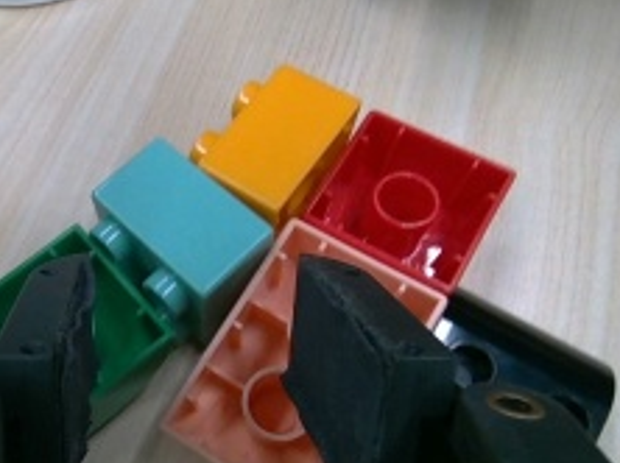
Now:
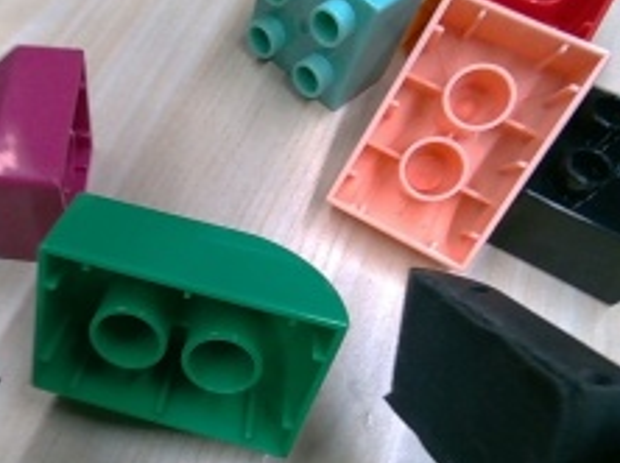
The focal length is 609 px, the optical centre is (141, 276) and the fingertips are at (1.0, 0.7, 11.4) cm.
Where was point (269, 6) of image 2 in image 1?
[105, 264]
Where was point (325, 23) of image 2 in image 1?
[154, 297]
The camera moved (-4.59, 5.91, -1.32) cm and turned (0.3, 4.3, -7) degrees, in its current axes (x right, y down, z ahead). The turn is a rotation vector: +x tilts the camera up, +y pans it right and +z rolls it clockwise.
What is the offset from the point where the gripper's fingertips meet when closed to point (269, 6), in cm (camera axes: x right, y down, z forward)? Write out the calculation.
Same point in image 1: (105, 264)
Lens distortion: small
Corrected for the turn = (105, 264) rotated by (-0.3, -4.3, 7) degrees = (61, 260)
Parallax in y = 260 - 6 = 254 px
Pixels from centre = 260 - 276 = -16 px
Depth = (focal length × move down - pixels from centre × move ahead) / parallax = (609 × 5.91 - (-16) × (-1.32)) / 254 = (3599.19 - 21.12) / 254 = 3578.07 / 254 = 14.1 cm
Right of the camera = (x - centre x) × depth / focal length = (269 - 141) × 14.1 / 609 = 3.0 cm
Down from the camera = (y - centre y) × depth / focal length = (6 - 276) × 14.1 / 609 = -6.3 cm
From the fingertips = (right, down, depth) - fingertips = (3.0, -6.3, 14.1) - (1.0, 0.7, 11.4) = (2.0, -7.0, 2.7) cm
Between the fingers? no
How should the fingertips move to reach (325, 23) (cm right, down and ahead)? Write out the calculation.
Same point in image 1: (154, 297)
Lens distortion: small
Corrected for the turn = (154, 297) rotated by (-0.3, -4.3, 7) degrees = (106, 299)
Parallax in y = 299 - 23 = 276 px
Pixels from centre = 299 - 276 = 23 px
Depth = (focal length × move down - pixels from centre × move ahead) / parallax = (609 × 5.91 - 23 × (-1.32)) / 276 = (3599.19 - (-30.36)) / 276 = 3629.55 / 276 = 13.2 cm
Right of the camera = (x - centre x) × depth / focal length = (325 - 141) × 13.2 / 609 = 4.0 cm
Down from the camera = (y - centre y) × depth / focal length = (23 - 276) × 13.2 / 609 = -5.5 cm
From the fingertips = (right, down, depth) - fingertips = (4.0, -5.5, 13.2) - (1.0, 0.7, 11.4) = (3.0, -6.2, 1.8) cm
Between the fingers? no
